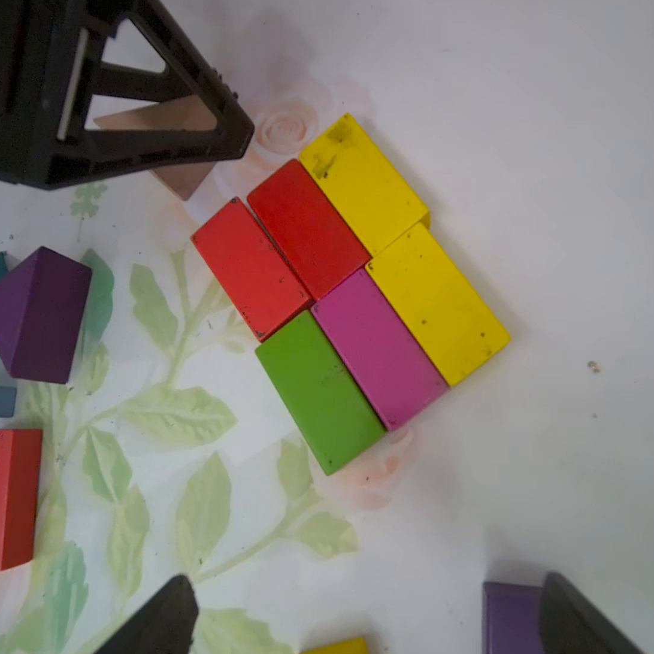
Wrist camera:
Question: What does the flat rectangle measure lengthwise?
[A] 60 mm
[B] 34 mm
Answer: A

Question: width check, the flat rectangle vs 70 mm: is it wider
[A] Yes
[B] No
Answer: B

Question: How far from the camera would you say the flat rectangle is?
[A] 36 mm
[B] 79 mm
[C] 375 mm
[D] 172 mm
Answer: D

Question: In three-dimensional space, how far apart are the purple block at pixel (510,638) and the flat rectangle at pixel (347,285)?
[A] 70 mm
[B] 18 mm
[C] 35 mm
[D] 139 mm
Answer: D

